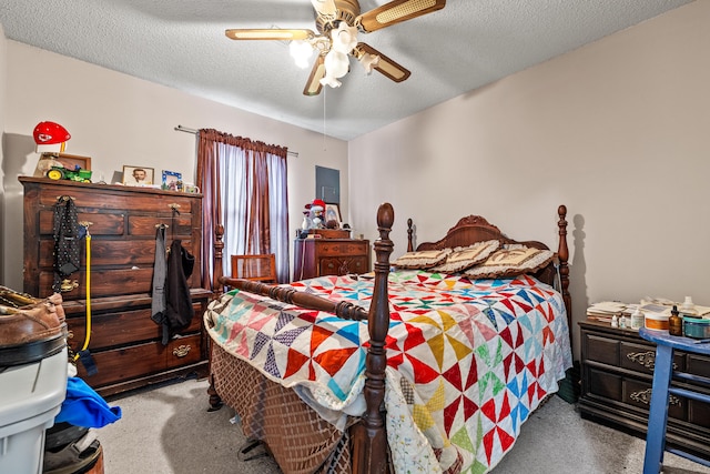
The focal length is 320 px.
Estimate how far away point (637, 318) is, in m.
1.904
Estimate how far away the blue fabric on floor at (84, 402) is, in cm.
86.9
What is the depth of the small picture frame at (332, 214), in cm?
433.2
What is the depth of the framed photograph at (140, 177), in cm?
283.6
